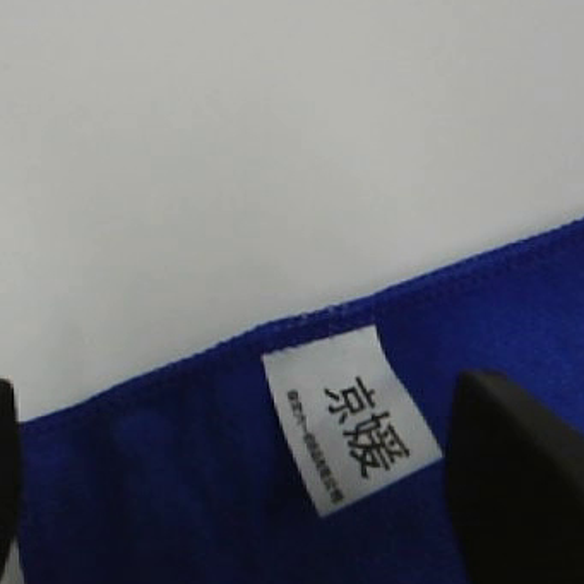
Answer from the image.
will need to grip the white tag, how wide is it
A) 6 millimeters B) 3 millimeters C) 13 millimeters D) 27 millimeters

D

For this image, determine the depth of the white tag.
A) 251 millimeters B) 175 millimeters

B

